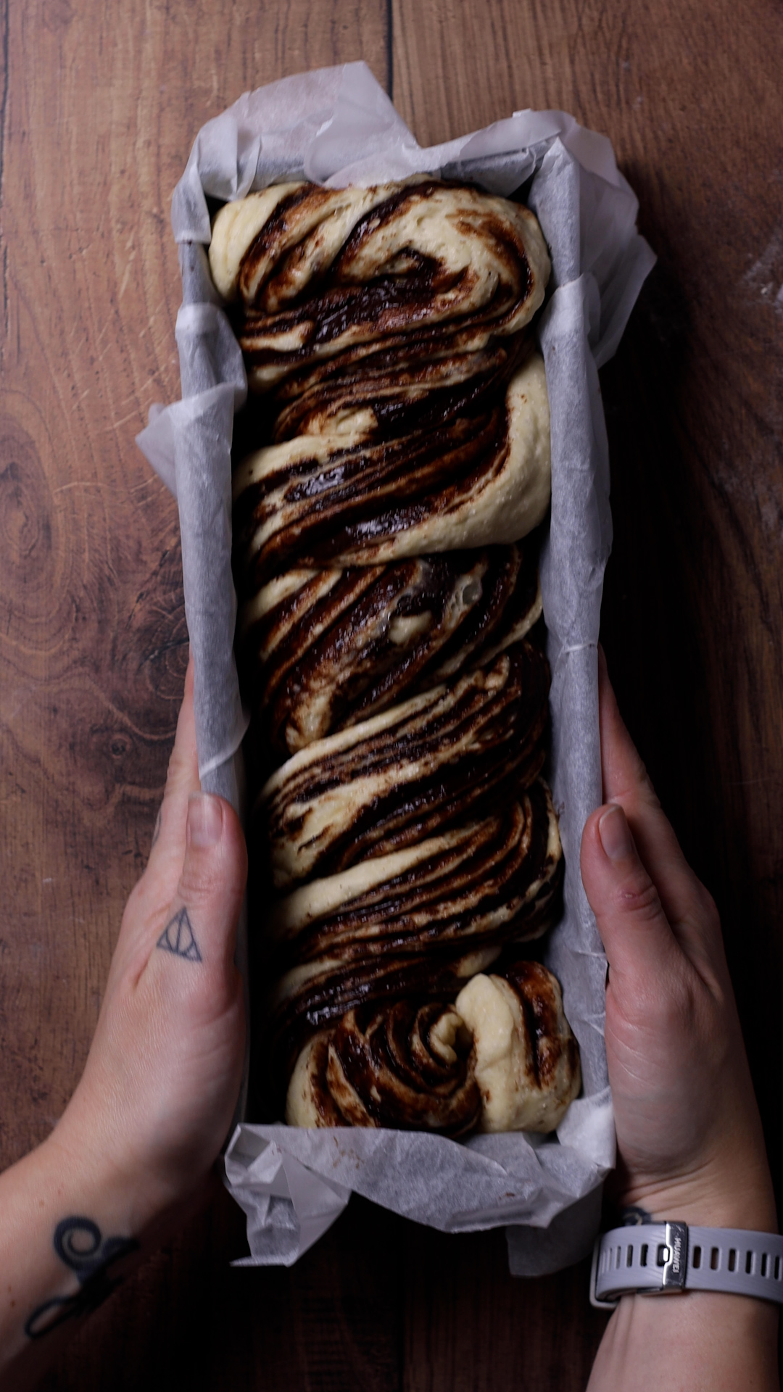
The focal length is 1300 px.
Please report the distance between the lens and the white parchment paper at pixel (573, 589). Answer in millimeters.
~411 mm

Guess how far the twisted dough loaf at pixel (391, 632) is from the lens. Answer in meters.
~0.398 m

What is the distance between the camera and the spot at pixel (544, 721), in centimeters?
~42.1 cm

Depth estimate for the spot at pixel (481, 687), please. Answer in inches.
~16.1 in

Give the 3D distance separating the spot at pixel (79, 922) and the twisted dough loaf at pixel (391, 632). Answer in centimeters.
~16.3 cm

